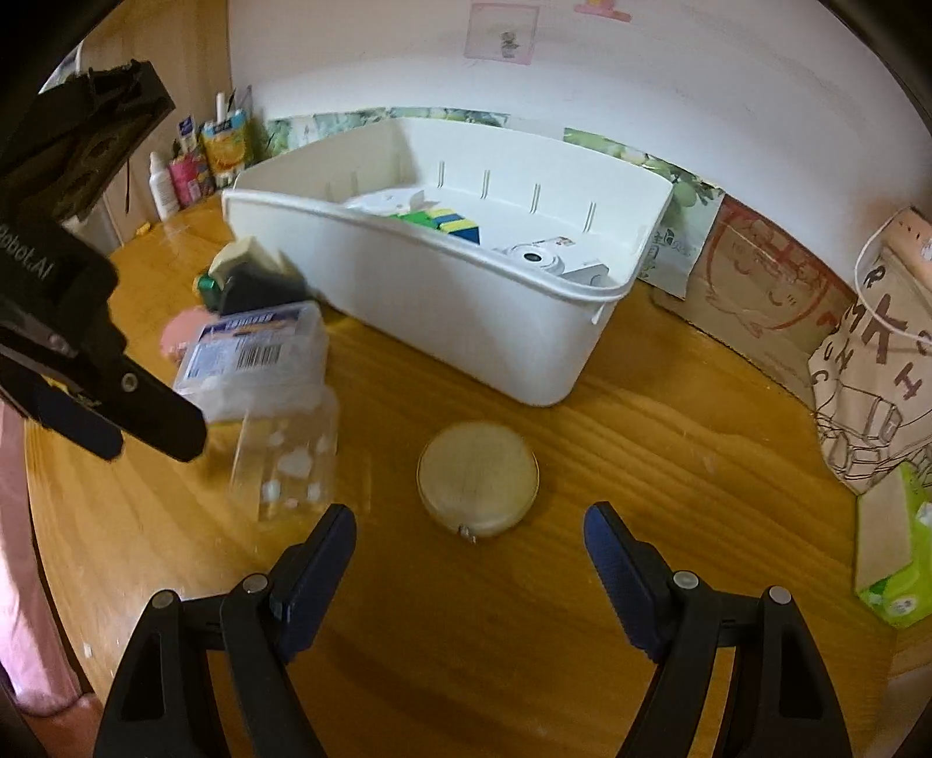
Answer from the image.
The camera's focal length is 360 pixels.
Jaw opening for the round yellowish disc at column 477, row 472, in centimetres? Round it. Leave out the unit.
5
